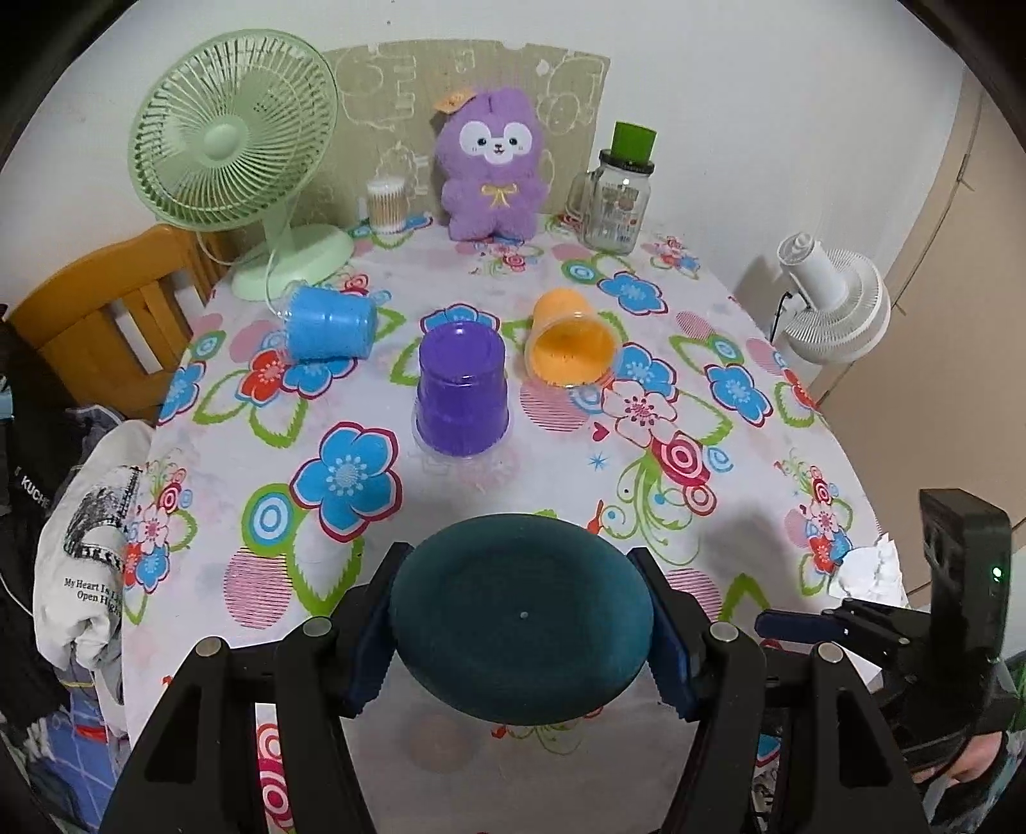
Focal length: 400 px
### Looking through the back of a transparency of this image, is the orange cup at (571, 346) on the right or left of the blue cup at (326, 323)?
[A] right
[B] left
B

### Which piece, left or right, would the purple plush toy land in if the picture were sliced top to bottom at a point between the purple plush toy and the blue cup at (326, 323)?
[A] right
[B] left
A

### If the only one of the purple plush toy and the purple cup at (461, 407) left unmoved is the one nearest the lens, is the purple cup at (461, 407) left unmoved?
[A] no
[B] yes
B

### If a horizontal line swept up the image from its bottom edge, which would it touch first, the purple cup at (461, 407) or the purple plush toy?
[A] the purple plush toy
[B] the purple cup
B

